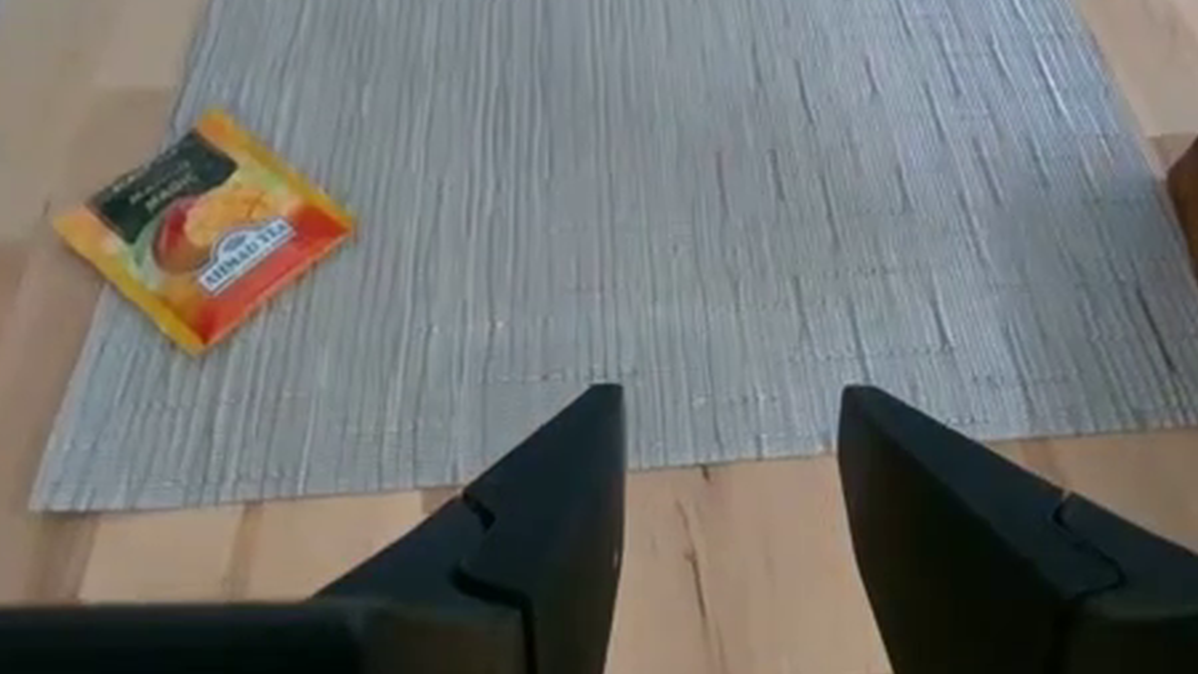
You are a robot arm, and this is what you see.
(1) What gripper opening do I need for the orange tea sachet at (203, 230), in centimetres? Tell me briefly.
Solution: 6.4 cm, roughly.
